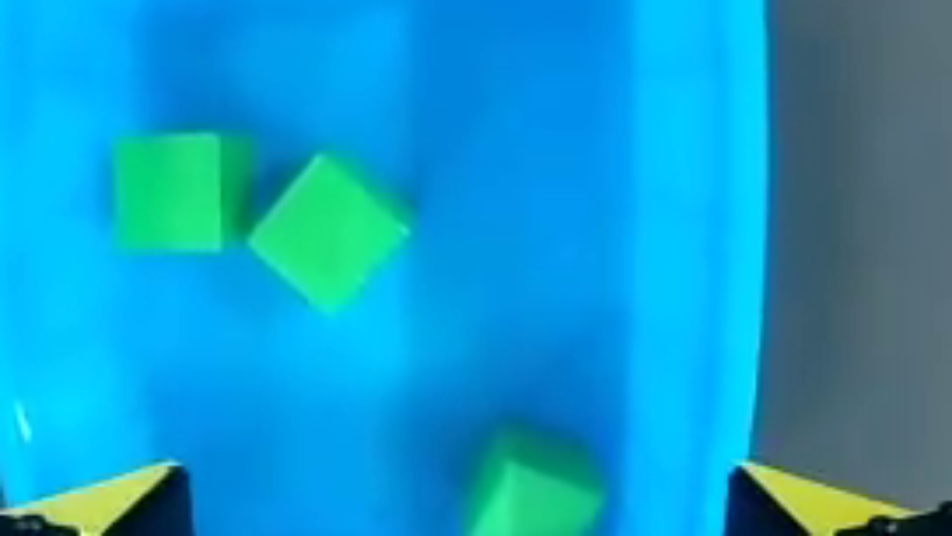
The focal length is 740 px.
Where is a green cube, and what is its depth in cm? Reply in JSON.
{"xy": [334, 225], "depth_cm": 17.5}
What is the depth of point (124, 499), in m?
0.089
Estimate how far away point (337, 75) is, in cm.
20.1
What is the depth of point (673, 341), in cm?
17.6
